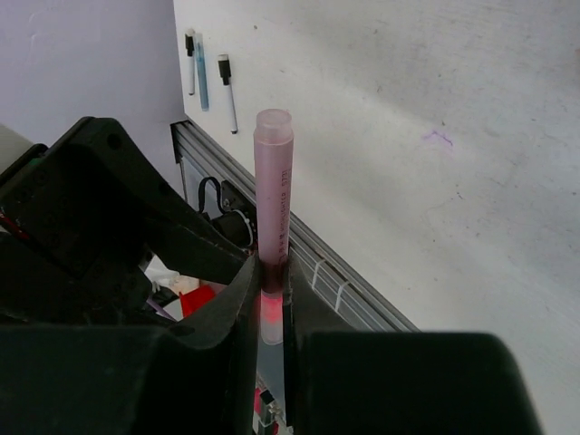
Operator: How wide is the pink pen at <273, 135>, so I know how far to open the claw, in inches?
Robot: 0.4 inches.
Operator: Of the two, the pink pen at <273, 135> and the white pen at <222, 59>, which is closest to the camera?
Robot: The pink pen.
